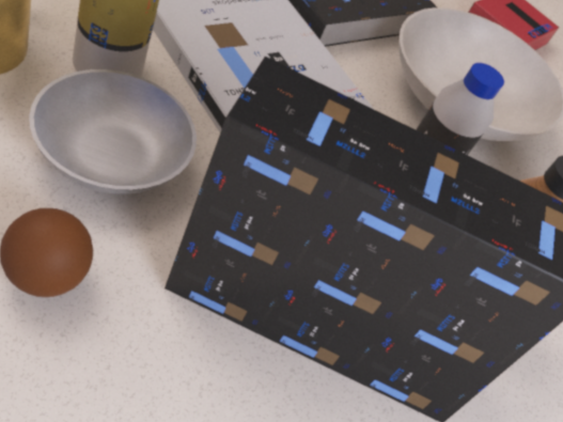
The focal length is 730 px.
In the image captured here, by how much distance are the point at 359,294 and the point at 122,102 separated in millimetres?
265

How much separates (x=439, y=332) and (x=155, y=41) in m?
0.383

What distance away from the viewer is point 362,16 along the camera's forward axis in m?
0.747

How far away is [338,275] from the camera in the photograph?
440 millimetres

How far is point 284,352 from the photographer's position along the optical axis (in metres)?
0.507

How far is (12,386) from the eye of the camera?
1.423ft

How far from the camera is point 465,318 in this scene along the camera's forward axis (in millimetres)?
431

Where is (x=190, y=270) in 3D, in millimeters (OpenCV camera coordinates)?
(-60, 40, 484)

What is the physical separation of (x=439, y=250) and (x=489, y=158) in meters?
0.346

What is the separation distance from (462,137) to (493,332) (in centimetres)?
22.6

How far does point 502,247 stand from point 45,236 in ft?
0.864

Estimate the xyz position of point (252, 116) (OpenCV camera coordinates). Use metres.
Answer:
(-0.015, -0.050, 0.389)

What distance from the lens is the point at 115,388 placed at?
1.486 ft

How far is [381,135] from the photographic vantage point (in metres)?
0.414

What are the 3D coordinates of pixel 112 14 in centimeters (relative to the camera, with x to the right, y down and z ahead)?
(-12.8, -14.9, 55.7)

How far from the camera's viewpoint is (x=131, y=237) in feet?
1.727

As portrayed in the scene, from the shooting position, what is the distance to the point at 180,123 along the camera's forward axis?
580mm
